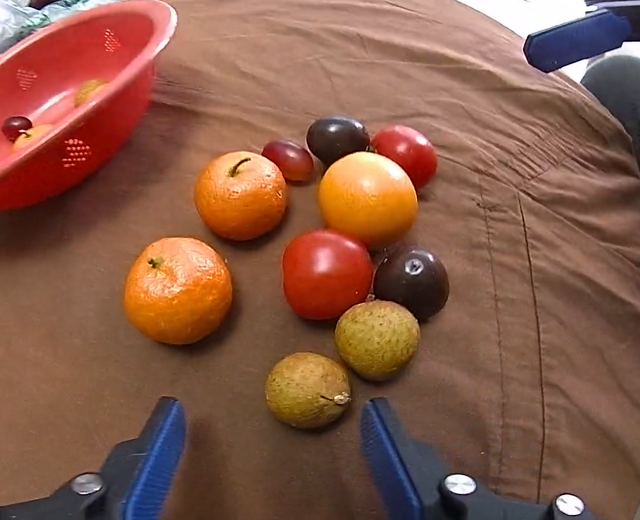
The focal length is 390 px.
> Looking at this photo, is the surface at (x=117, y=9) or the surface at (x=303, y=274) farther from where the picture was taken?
surface at (x=117, y=9)
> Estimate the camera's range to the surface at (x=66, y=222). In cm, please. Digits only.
18.4
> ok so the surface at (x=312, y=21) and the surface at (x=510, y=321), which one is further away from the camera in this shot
surface at (x=312, y=21)
